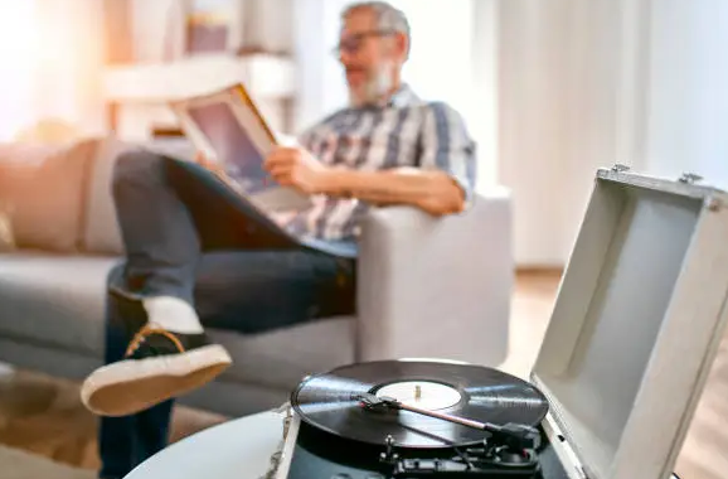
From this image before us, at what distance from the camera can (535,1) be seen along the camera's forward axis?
12.0ft

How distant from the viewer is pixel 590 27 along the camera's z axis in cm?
359

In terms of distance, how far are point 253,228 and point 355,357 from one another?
0.30 metres

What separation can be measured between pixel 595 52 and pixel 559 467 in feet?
10.5

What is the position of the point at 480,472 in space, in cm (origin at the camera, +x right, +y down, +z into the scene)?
(9, 18, 65)

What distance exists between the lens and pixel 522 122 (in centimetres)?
378

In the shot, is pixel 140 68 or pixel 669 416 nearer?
pixel 669 416

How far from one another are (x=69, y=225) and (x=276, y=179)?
0.89 m

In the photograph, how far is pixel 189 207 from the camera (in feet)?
4.99

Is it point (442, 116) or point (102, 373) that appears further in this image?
point (442, 116)

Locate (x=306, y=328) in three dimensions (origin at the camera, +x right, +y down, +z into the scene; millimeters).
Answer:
(-108, 167, 1582)

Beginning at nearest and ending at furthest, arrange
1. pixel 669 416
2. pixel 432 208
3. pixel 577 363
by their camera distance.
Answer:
pixel 669 416 < pixel 577 363 < pixel 432 208

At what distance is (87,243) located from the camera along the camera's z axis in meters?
2.26

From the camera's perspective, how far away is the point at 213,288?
59.8 inches

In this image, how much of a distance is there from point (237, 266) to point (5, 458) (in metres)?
0.65

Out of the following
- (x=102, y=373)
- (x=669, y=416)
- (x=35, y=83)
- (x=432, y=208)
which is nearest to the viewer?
(x=669, y=416)

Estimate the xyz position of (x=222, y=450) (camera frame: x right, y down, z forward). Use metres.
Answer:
(-0.15, 0.22, 0.89)

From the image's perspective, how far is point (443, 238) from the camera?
1.60 meters

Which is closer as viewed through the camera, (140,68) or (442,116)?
(442,116)

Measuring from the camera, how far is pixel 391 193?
5.17 feet

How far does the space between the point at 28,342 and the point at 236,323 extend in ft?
2.07

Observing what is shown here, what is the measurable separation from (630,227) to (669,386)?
0.26 m

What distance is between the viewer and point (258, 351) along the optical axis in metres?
1.58
